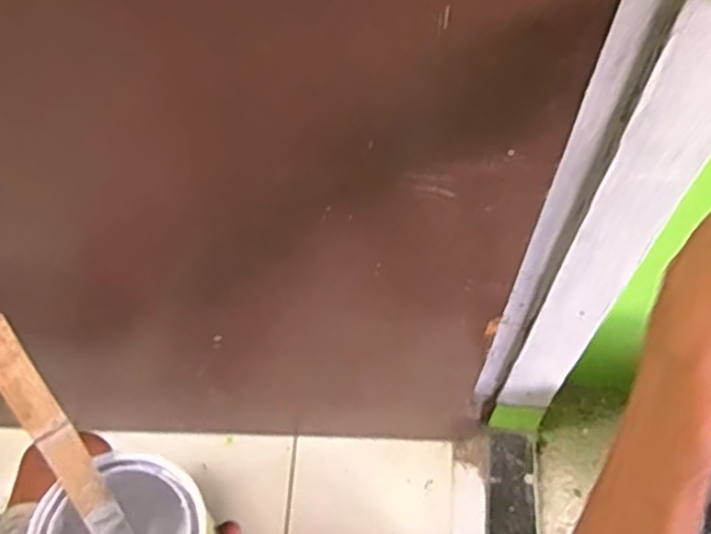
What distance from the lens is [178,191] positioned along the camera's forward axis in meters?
0.676

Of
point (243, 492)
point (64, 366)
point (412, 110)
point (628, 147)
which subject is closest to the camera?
point (412, 110)

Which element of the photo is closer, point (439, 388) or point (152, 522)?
point (152, 522)

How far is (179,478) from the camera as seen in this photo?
0.435 metres

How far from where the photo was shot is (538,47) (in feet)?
1.281

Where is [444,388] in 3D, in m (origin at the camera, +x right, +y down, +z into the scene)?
(0.104, 0.143, 0.805)

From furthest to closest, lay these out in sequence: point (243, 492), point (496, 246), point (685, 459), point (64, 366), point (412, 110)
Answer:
point (243, 492), point (64, 366), point (496, 246), point (412, 110), point (685, 459)

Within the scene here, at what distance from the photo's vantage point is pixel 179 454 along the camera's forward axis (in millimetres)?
929

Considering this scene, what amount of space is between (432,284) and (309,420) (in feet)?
1.312

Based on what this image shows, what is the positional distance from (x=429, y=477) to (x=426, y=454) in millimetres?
32

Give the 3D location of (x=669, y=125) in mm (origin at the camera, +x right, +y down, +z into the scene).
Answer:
(203, -90, 464)

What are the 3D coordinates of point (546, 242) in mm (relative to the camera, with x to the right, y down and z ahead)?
(161, -20, 594)

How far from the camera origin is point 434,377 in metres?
0.782

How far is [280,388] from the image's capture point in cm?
84.4

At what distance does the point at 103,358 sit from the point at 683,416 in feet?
2.088

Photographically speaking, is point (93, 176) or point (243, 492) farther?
point (243, 492)

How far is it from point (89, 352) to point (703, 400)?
0.640 meters

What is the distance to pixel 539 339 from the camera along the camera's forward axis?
720 millimetres

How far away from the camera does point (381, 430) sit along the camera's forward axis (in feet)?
3.047

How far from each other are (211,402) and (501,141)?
1.837 feet

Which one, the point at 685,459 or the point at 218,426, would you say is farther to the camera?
the point at 218,426

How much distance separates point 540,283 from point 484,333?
70 millimetres

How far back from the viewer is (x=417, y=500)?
0.898 m
